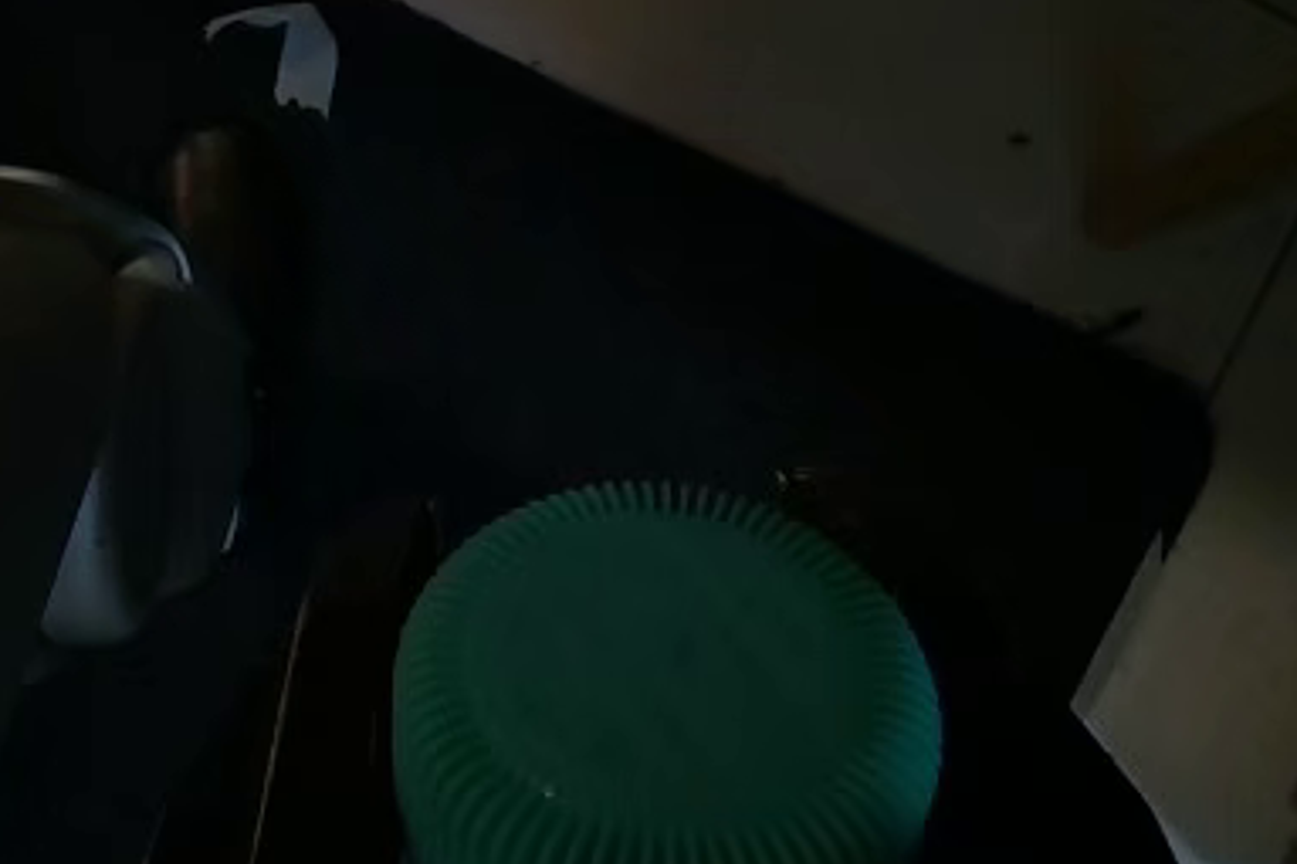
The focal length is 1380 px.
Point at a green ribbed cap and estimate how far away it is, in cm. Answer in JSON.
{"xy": [668, 726], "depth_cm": 6.4}
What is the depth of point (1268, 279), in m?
0.64
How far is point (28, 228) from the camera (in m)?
0.26
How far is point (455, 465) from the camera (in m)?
0.63
